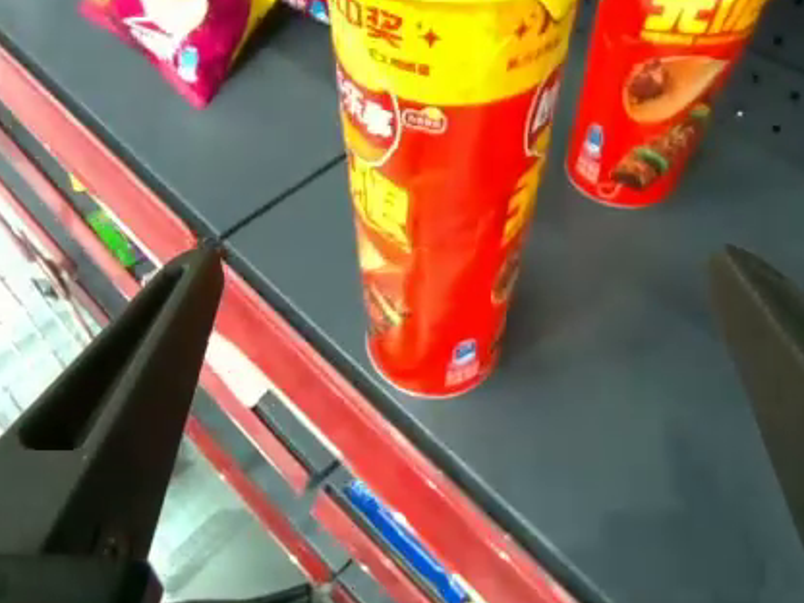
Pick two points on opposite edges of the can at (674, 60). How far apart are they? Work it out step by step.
Physical size ≈ 6.8 cm
Endpoints: (595, 23), (722, 84)
Apparent size = √((722 - 595)² + (84 - 23)²) = 141 px
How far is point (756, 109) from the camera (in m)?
0.390
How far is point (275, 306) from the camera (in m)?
0.351
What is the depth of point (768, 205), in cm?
36.9
